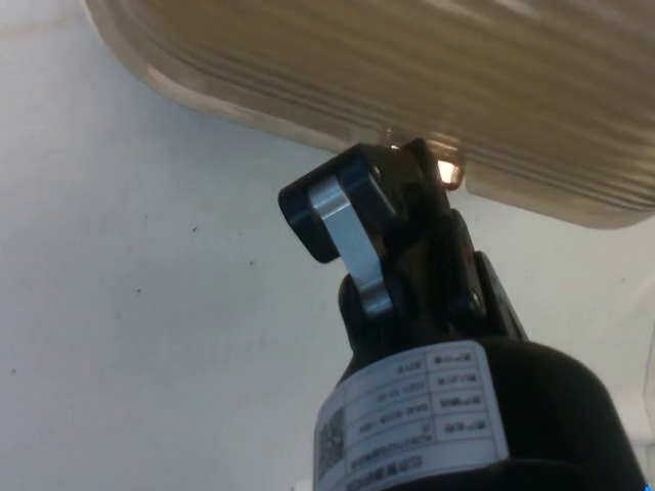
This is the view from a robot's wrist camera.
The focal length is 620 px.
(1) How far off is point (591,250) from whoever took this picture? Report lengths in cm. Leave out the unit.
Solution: 57.0
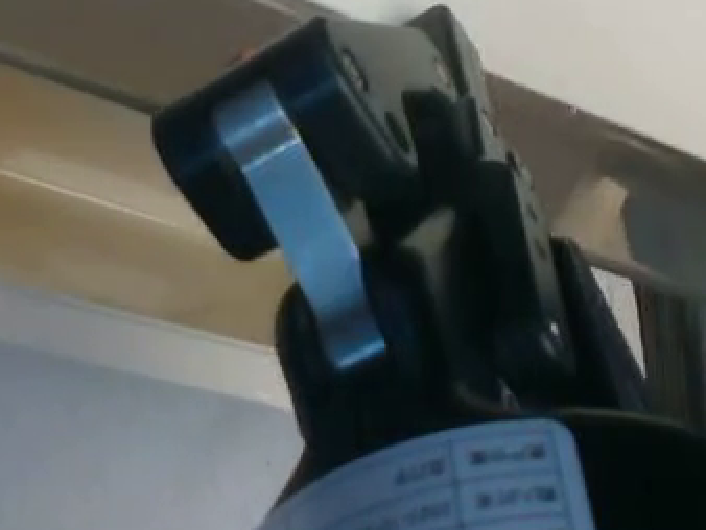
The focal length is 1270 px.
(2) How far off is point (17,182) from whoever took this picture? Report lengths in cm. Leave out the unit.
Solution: 48.8
